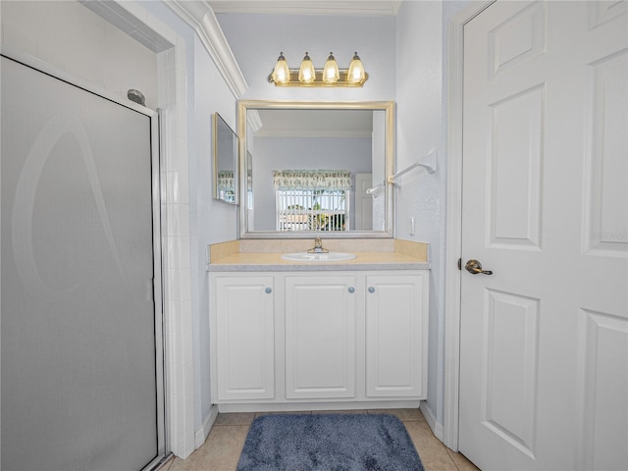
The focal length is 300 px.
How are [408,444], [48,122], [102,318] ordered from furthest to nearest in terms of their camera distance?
[408,444], [102,318], [48,122]

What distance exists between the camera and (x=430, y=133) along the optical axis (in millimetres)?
1588

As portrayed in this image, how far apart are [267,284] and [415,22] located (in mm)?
1735

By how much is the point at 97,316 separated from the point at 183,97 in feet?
3.27

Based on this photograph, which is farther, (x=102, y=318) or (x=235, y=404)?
(x=235, y=404)

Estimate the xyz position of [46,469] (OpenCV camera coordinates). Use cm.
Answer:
(-90, 79, 102)

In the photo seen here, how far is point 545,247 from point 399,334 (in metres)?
0.83

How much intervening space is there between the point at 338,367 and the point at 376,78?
6.35ft

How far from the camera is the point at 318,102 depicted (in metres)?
2.18

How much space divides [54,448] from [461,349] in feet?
5.37

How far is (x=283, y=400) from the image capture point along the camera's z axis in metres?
1.66

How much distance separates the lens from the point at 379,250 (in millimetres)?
2197

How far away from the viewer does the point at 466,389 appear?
139 cm

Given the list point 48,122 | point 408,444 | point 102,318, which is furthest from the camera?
point 408,444

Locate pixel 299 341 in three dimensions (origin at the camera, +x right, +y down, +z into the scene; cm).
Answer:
(-8, 57, 163)

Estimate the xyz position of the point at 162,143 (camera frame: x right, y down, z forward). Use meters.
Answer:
(-0.69, -0.42, 1.39)

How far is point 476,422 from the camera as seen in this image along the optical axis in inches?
53.0

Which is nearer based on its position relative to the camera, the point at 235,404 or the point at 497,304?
the point at 497,304

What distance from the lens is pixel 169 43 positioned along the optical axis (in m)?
1.31

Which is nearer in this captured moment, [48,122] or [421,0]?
[48,122]

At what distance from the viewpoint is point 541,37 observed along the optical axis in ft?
3.48

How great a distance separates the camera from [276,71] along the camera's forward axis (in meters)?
2.08

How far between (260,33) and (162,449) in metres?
2.57
